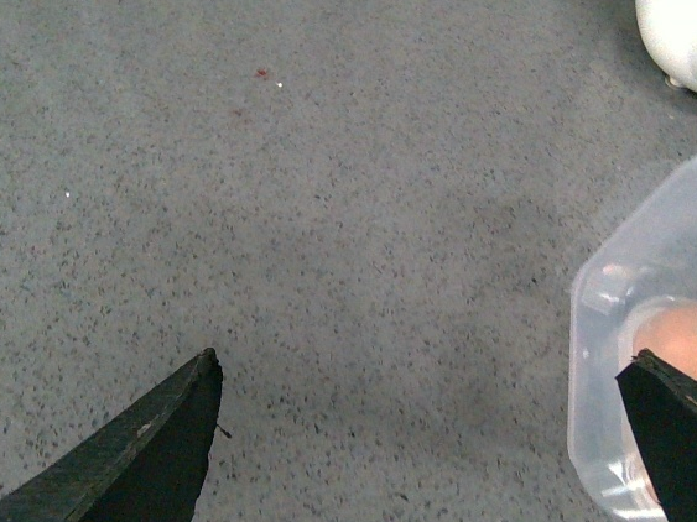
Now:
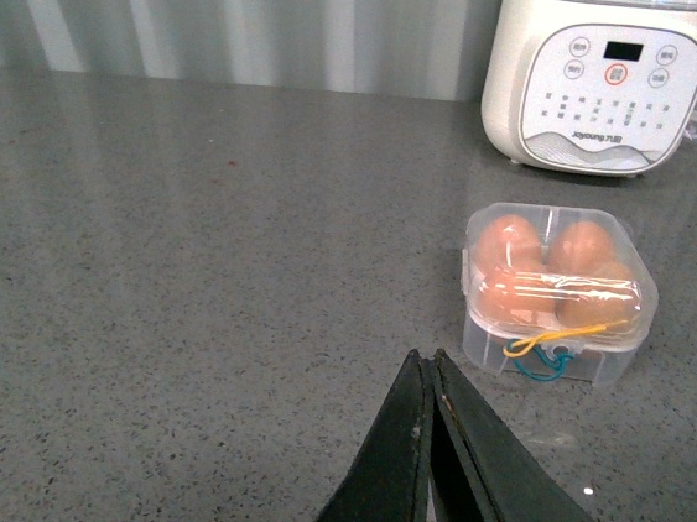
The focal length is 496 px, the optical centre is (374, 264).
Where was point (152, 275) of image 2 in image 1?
[156, 315]
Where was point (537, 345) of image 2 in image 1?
out of view
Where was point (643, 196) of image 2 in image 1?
out of view
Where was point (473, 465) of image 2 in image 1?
on the gripper
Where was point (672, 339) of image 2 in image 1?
out of view
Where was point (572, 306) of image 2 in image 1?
out of view
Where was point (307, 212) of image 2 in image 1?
[372, 185]
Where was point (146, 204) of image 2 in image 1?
[145, 162]
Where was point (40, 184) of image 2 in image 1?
[0, 115]
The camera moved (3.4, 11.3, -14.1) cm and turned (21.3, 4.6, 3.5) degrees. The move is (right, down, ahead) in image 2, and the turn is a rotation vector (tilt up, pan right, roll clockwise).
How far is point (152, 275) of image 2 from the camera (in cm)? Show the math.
Match in image 1: (156, 315)
Lens distortion: small
With the camera's turn undone = (156, 315) rotated by (-21.3, -4.6, -3.5) degrees = (85, 544)
Disparity in y = 544 - 275 = 269 px
Pixels from centre = 544 - 264 = 280 px
Depth = (focal length * move down - pixels from centre * move ahead) / disparity = (496 * 11.3 - 280 * (-14.1)) / 269 = (5604.8 - (-3948)) / 269 = 9552.8 / 269 = 35.5 cm
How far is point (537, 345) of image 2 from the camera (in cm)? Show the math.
Match in image 1: out of view, so can't triangulate
Estimated depth: about 27.4 cm
